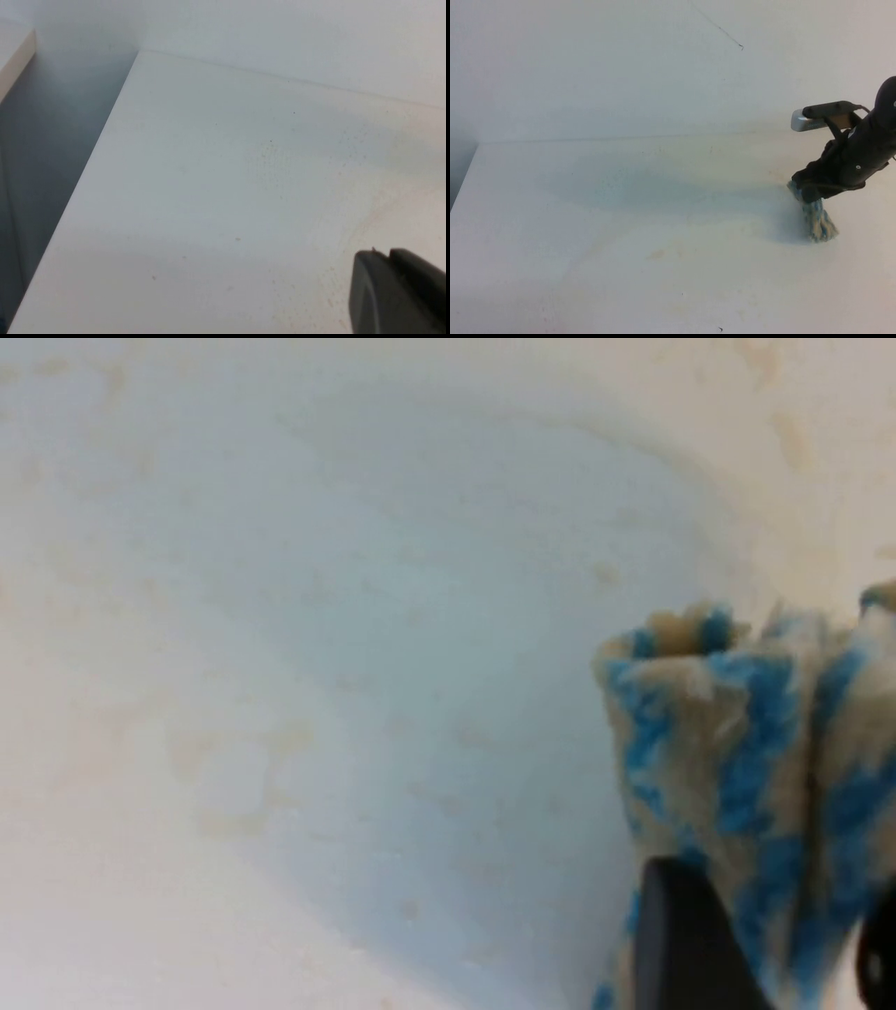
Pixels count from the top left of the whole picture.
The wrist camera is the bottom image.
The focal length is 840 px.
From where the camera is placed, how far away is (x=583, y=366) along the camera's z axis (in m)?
0.19

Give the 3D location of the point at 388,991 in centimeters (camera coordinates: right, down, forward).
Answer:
(-1.1, 6.9, 19.2)

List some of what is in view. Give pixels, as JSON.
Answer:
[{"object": "cloth", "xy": [756, 718]}]

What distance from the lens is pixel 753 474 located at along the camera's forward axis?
182 mm

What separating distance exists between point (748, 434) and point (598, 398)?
0.03 metres

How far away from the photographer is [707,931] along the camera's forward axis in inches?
3.60

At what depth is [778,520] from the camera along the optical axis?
0.595 feet

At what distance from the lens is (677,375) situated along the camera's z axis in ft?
0.60

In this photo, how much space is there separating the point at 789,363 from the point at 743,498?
30 mm

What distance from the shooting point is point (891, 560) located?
178 millimetres

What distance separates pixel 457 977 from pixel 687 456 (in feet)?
0.41

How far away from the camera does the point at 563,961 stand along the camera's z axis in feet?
0.61

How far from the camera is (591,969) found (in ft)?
0.61

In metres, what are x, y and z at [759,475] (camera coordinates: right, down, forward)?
(0.069, -0.044, 0.182)

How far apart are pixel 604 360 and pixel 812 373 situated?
0.143ft
